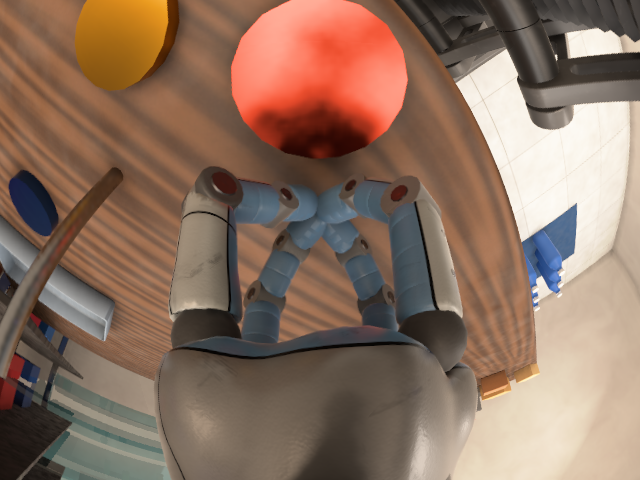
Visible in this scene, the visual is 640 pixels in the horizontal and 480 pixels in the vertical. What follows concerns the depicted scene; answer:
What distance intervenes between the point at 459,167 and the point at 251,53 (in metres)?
0.117

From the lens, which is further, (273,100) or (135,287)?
(135,287)

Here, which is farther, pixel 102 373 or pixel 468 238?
pixel 102 373

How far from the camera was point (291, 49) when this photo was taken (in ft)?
0.245

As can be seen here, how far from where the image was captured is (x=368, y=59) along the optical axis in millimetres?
77

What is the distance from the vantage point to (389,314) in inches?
4.06

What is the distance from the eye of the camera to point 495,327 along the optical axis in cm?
28.3

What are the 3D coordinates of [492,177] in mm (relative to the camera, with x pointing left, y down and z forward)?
(-104, -38, 125)

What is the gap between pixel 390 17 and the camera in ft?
0.237

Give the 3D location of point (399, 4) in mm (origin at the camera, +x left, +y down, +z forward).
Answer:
(-115, -342, 241)

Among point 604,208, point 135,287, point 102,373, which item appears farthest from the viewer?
point 102,373

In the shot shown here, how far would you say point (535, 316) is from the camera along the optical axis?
1.712 meters

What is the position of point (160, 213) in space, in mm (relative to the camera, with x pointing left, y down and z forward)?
(105, -17, 144)

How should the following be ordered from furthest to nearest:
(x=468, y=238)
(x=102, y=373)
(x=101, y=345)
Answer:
1. (x=102, y=373)
2. (x=101, y=345)
3. (x=468, y=238)

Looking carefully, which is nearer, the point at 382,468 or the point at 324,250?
the point at 382,468

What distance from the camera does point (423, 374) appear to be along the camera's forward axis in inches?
1.21

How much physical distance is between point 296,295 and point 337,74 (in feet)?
0.550

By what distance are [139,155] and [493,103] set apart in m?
1.034

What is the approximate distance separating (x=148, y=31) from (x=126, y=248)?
167mm

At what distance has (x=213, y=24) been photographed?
0.072 m

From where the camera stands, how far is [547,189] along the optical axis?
917mm

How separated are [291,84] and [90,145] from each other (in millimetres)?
132

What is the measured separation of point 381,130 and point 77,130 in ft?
0.580
